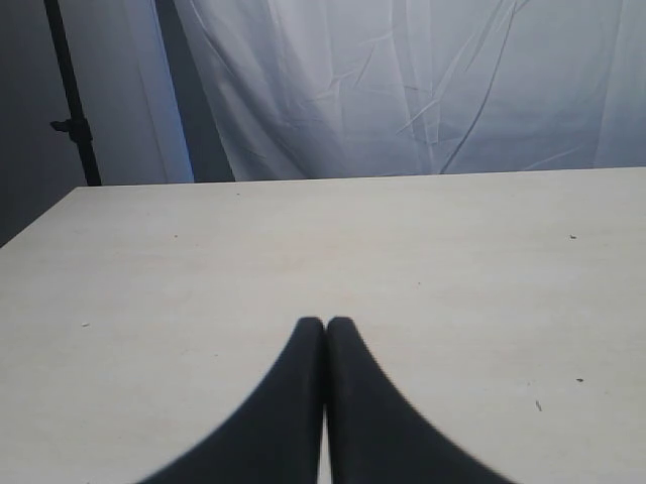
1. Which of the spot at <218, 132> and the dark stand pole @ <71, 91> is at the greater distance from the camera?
spot at <218, 132>
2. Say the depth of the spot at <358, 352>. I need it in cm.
9.7
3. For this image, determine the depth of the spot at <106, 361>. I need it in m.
0.401
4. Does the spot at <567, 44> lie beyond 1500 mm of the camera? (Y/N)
N.
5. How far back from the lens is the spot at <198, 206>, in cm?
65.0
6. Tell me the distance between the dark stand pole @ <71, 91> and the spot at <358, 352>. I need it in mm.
778
